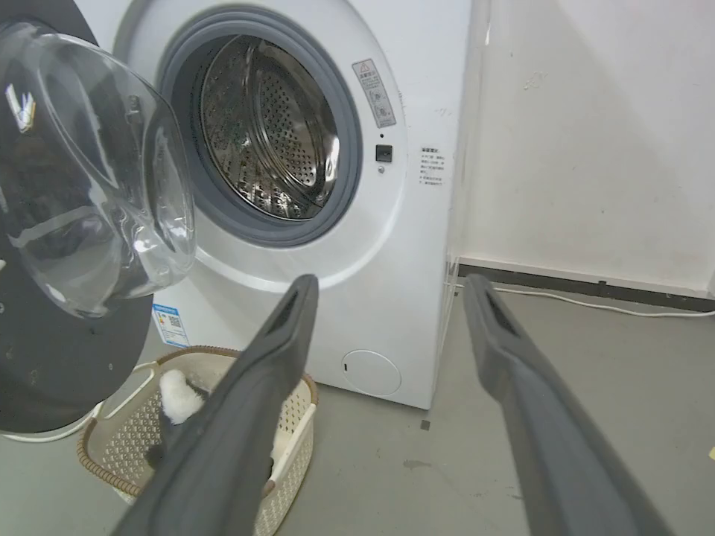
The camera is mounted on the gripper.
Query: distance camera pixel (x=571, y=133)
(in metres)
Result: About 0.821 metres.
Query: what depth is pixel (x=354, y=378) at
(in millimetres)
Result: Roughly 683 millimetres.
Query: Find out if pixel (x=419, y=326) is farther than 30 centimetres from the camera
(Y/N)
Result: Y
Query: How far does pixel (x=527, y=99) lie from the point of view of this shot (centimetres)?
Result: About 82.0 centimetres.
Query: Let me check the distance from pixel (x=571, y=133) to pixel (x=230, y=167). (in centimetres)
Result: My estimate is 76.2 centimetres.
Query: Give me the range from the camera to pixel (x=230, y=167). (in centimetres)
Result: 67.7 centimetres from the camera.
